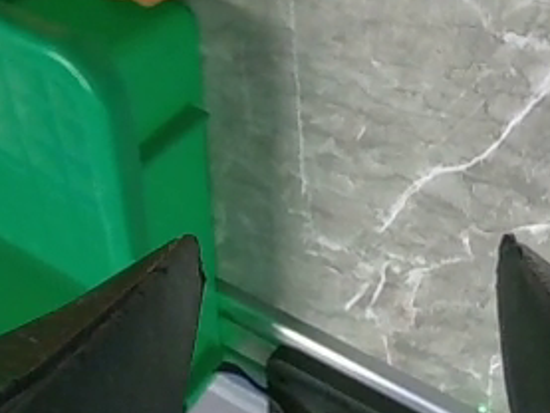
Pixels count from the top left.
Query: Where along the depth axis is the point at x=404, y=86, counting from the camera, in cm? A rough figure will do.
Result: roughly 24 centimetres
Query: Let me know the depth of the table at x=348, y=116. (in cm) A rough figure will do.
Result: roughly 27 centimetres
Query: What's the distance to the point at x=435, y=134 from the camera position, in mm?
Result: roughly 247 millimetres
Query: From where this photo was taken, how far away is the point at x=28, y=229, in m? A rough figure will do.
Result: roughly 0.46 metres
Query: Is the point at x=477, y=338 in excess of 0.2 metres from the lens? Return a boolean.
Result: true
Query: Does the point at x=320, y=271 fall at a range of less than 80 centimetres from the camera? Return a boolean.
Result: true
